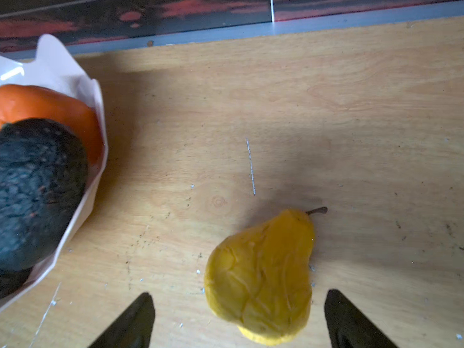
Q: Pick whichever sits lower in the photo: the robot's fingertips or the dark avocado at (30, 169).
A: the robot's fingertips
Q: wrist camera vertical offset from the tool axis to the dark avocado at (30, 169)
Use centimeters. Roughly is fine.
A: up by 4
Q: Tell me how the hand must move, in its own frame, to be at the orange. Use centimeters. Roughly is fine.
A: left by 15, then up by 7, then forward by 9
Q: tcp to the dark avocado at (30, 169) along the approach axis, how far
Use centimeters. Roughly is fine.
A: 5
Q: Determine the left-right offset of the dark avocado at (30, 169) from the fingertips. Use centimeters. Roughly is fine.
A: left by 11
